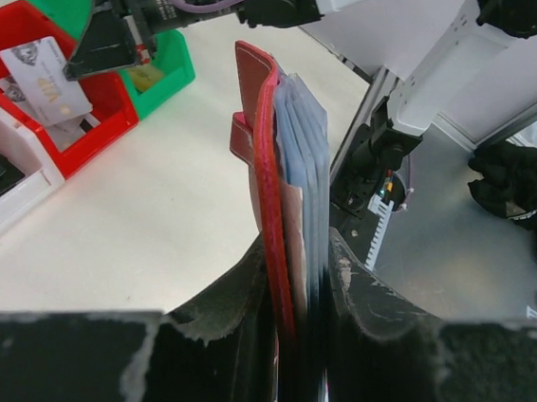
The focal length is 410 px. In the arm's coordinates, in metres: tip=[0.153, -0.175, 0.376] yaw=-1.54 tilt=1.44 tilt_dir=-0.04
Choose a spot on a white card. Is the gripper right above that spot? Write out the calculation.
White card: at (34, 62)
Where the gripper would land: (144, 359)
Gap right in the image ≈ -0.178 m
Gap up in the image ≈ 0.282 m
Image right, in the arm's axes = (cos(yaw), sin(yaw)) = (cos(-1.54), sin(-1.54)) = (0.031, -1.000)
Image up, in the arm's axes = (-sin(yaw), cos(yaw)) = (1.000, 0.031)
Move = gap right × image right + gap up × image up = -0.178 × (0.031, -1.000) + 0.282 × (1.000, 0.031) = (0.276, 0.187) m
New position = tip + move = (0.153, -0.175) + (0.276, 0.187) = (0.429, 0.012) m
Distance to move = √(0.276² + 0.187²) = 0.333 m
Lined up (within 0.02 m)? 0.333 ≥ 0.02, so no
